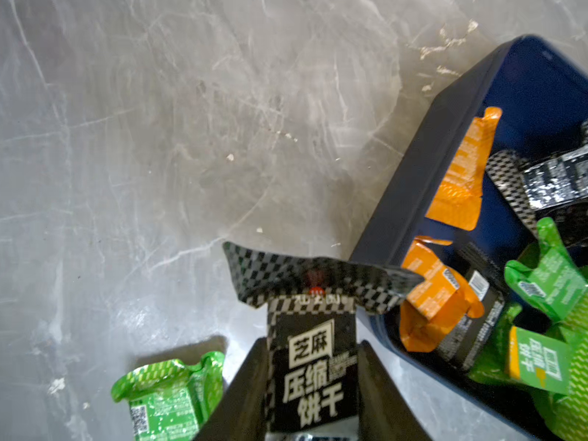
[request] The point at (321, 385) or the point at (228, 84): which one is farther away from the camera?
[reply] The point at (228, 84).
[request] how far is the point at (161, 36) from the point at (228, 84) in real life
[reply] 52 mm.
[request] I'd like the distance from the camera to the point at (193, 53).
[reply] 168 mm.
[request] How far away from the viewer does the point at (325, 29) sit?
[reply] 178 mm.
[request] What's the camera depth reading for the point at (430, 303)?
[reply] 154 mm.
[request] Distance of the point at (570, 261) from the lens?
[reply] 169 mm.
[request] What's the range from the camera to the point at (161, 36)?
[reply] 167 mm.
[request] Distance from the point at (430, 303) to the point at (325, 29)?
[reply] 195 mm.
